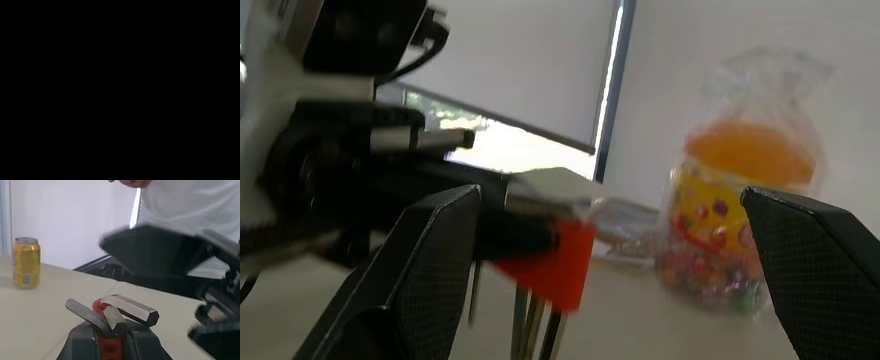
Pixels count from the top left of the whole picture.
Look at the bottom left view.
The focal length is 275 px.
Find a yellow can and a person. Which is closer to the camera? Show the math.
Yellow can: pixel (25, 262), depth ≈ 63.1 cm
Person: pixel (206, 189), depth ≈ 81.0 cm
Depths: 63.1 < 81.0
Answer: yellow can
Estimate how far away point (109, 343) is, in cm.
8.2
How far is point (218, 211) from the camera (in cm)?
81.8
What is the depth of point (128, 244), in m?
0.148
